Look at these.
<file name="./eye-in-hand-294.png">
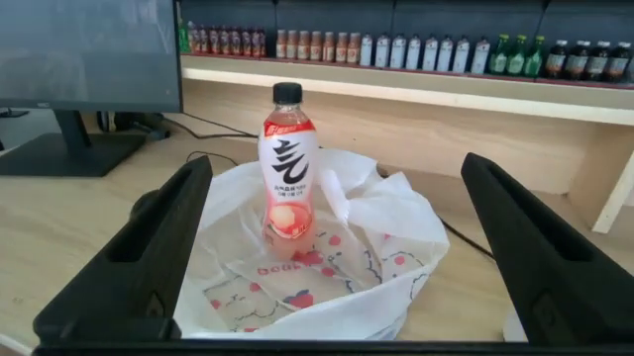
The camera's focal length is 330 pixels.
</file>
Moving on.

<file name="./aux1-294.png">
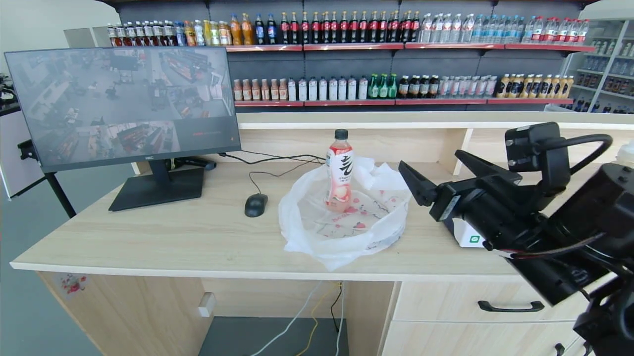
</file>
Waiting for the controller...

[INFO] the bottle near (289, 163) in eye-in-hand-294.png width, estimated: 5.6cm.
